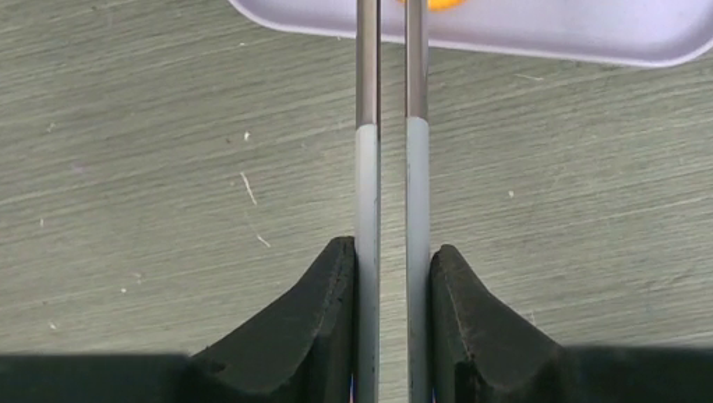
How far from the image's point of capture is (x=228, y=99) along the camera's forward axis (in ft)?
0.918

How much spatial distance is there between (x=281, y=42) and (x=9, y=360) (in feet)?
0.812

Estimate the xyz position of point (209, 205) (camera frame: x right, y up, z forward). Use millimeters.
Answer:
(-69, -2, 295)

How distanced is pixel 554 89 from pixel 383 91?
77 millimetres

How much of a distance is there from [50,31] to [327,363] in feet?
0.848

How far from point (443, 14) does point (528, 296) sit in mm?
139

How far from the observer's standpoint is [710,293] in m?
0.277

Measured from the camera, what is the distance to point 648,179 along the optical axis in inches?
10.47

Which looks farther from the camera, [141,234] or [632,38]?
[141,234]

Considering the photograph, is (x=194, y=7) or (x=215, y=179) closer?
(x=194, y=7)

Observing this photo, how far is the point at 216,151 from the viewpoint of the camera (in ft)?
0.942

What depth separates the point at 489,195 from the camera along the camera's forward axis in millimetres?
277

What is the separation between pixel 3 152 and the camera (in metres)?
0.300

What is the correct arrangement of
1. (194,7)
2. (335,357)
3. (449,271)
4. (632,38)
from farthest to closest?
(194,7), (632,38), (449,271), (335,357)

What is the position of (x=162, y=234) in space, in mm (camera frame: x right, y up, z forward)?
(-93, -16, 302)

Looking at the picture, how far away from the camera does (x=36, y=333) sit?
0.326 m

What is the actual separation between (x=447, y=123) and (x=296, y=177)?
2.94 inches

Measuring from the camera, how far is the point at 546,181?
27.2cm

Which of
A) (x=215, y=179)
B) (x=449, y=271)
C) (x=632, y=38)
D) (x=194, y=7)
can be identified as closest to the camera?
(x=449, y=271)

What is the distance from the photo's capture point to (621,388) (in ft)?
0.105

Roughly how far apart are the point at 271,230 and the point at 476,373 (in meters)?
0.234

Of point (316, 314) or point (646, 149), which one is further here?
point (646, 149)

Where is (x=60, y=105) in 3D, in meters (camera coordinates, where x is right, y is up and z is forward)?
(-0.137, 0.045, 0.290)
